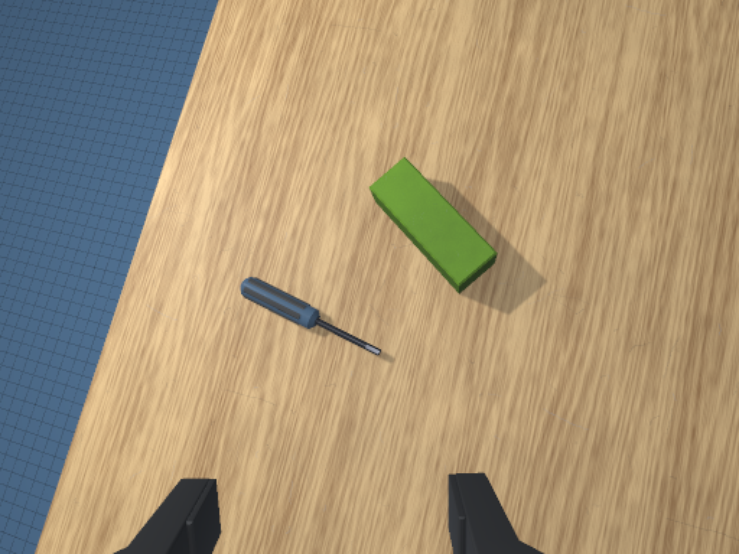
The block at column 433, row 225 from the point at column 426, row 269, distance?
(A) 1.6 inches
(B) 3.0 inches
A
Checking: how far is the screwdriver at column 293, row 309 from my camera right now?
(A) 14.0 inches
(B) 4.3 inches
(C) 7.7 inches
A
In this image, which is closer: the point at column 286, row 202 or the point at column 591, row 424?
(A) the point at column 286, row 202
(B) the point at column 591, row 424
B
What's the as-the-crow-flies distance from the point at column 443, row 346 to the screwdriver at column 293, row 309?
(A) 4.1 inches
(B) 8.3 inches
A
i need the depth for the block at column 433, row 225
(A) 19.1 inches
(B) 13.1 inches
B
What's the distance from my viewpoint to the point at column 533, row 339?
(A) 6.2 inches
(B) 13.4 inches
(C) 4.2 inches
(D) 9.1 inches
B
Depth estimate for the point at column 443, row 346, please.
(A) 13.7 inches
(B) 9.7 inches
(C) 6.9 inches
A
